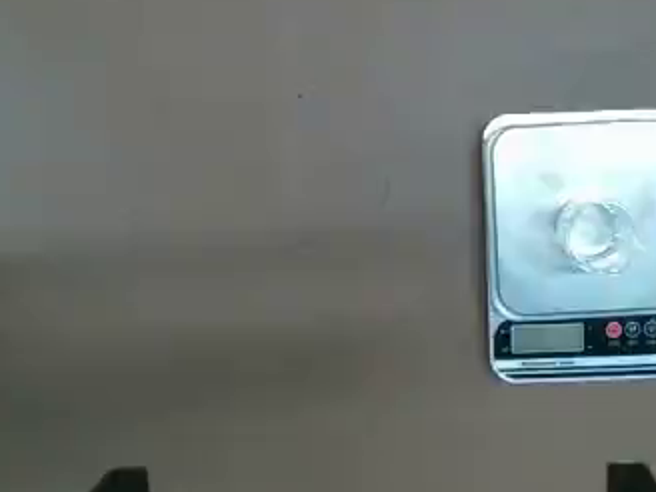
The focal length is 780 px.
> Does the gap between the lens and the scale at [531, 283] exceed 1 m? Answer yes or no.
no
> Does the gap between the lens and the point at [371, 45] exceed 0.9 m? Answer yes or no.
no
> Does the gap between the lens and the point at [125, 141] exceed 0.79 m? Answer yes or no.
no
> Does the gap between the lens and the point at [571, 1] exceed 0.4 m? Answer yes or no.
yes
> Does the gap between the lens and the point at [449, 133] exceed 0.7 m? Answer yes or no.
no
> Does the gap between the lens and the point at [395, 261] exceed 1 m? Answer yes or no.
no
